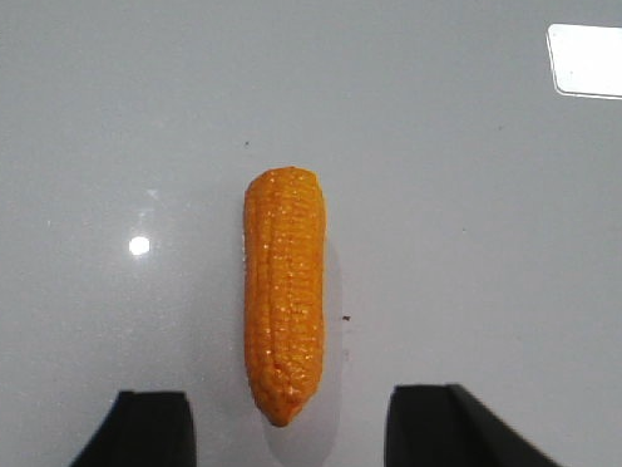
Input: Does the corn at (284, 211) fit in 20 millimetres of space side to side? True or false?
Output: false
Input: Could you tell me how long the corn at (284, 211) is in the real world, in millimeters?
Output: It's about 132 millimetres long.
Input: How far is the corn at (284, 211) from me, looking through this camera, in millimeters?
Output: Around 310 millimetres.
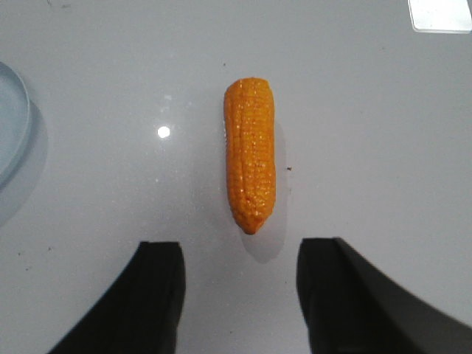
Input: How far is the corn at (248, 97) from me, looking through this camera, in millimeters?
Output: Around 297 millimetres.
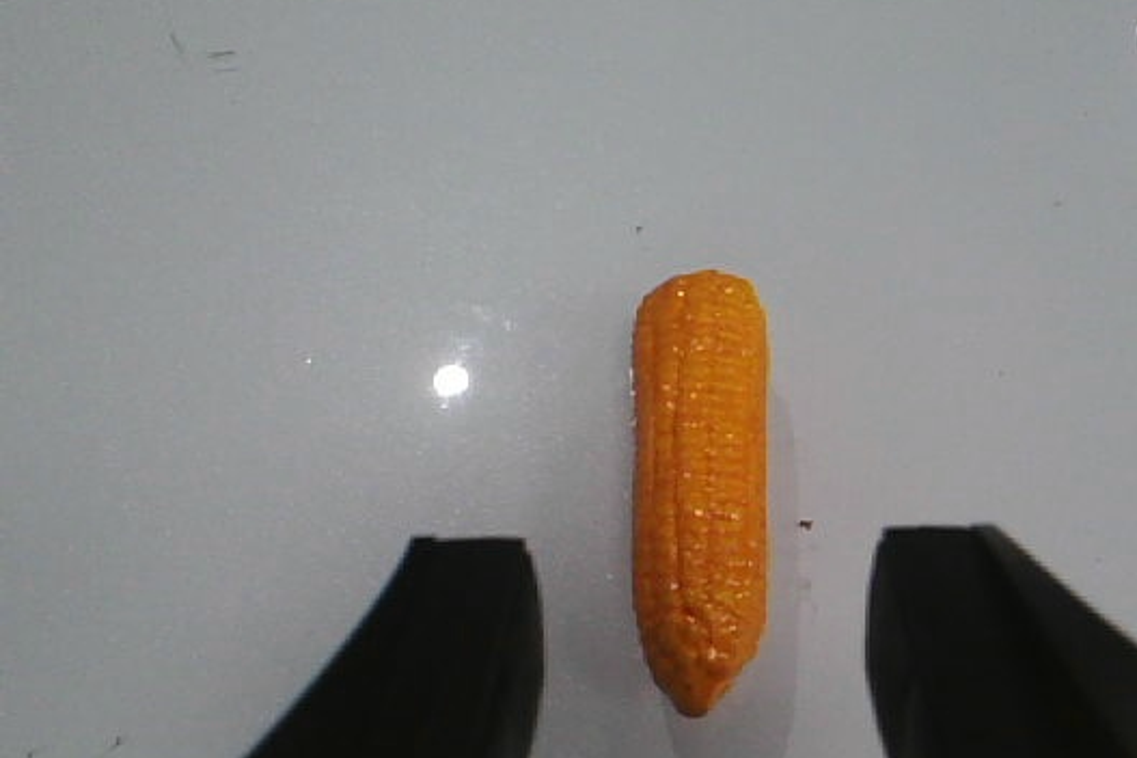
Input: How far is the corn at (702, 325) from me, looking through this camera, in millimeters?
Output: Around 326 millimetres.
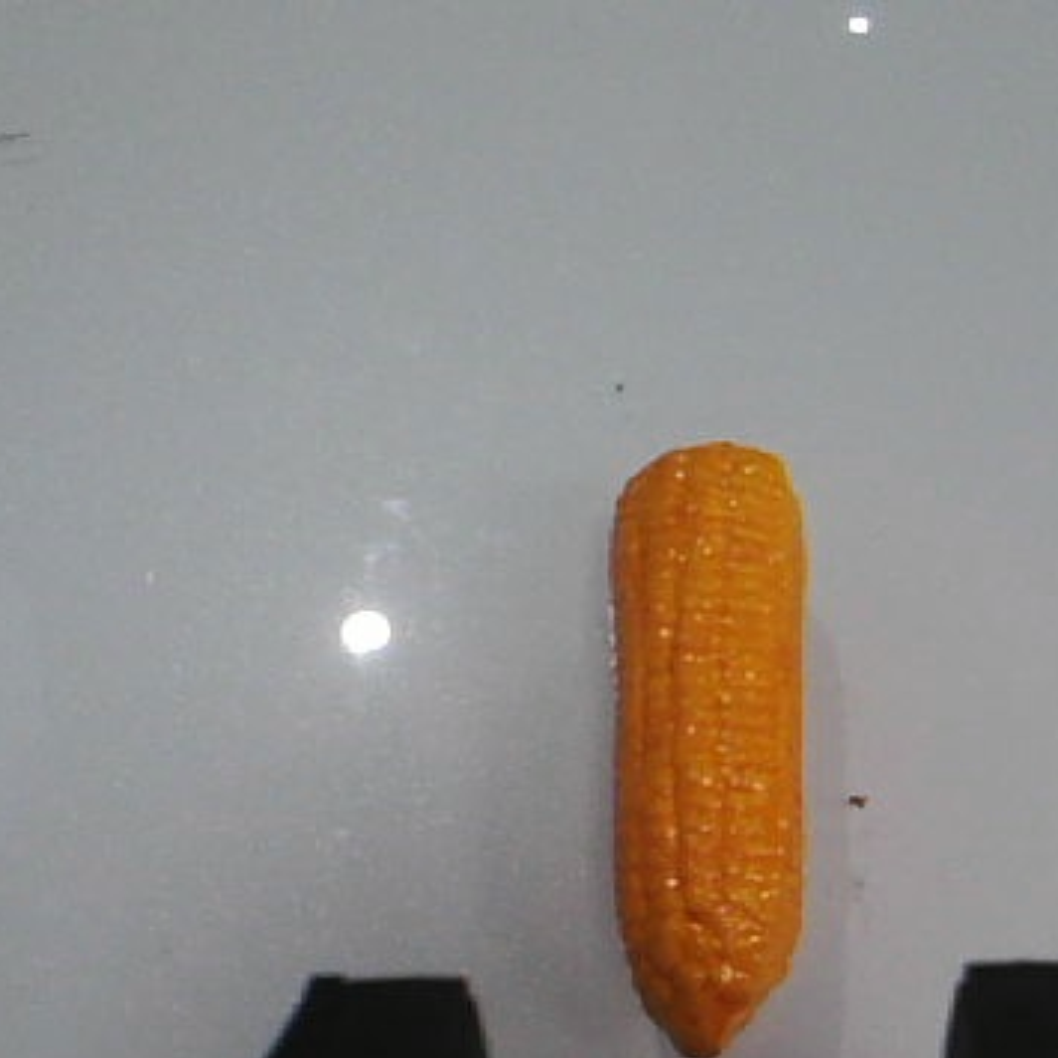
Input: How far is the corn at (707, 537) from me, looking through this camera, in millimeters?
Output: Around 312 millimetres.
